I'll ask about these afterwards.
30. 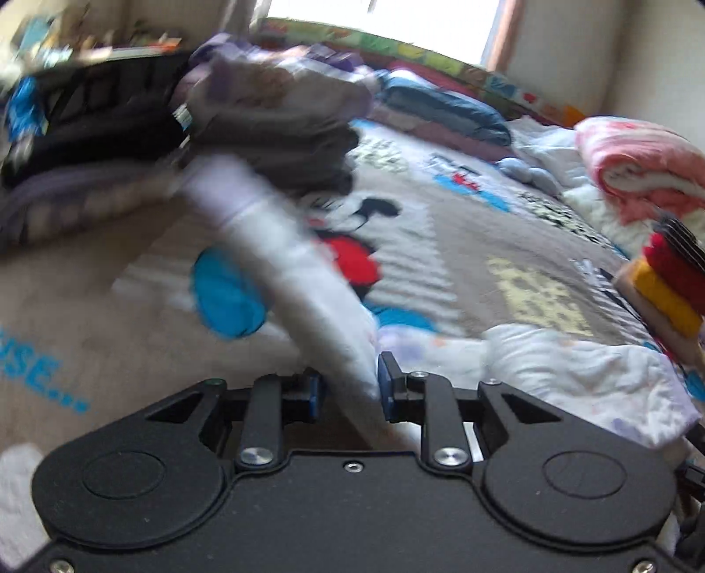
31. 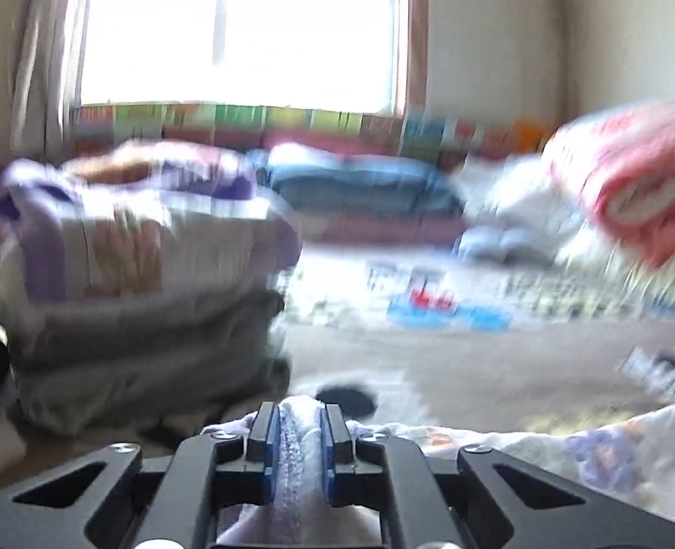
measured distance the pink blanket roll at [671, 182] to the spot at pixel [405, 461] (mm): 1114
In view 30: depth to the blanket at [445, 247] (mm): 409
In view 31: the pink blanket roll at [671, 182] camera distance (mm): 869
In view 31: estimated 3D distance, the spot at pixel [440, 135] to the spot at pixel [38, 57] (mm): 1507
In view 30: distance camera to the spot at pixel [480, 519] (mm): 42
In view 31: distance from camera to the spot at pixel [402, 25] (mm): 1707
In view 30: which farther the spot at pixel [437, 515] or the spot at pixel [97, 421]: spot at pixel [97, 421]
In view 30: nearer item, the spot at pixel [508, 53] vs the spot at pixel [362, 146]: spot at pixel [362, 146]
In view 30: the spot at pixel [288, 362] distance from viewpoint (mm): 210
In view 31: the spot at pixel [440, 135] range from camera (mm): 1760
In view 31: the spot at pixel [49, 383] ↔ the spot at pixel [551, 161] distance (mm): 1369
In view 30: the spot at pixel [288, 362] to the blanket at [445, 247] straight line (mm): 274
